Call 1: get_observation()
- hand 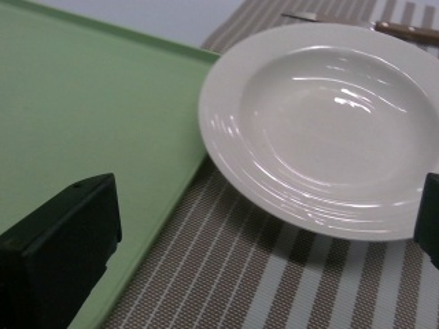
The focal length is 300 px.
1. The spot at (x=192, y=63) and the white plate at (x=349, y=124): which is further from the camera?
the spot at (x=192, y=63)
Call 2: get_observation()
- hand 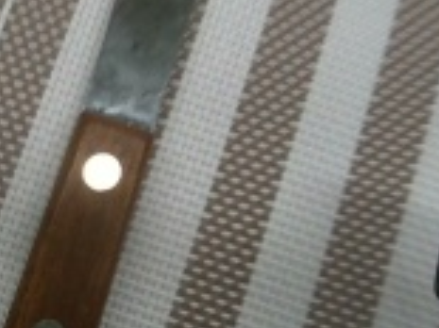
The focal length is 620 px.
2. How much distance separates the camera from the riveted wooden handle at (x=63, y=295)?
approx. 3.7 inches
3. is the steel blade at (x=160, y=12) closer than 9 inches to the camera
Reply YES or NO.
YES
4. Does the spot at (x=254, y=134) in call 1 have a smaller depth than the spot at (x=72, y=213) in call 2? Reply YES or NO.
NO
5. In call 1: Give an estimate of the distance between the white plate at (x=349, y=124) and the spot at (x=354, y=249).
approx. 4.2 inches
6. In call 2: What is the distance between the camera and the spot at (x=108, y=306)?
approx. 4.1 inches
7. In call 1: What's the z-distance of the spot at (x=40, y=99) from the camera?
approx. 11.3 inches
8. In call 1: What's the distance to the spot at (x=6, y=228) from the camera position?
approx. 8.4 inches
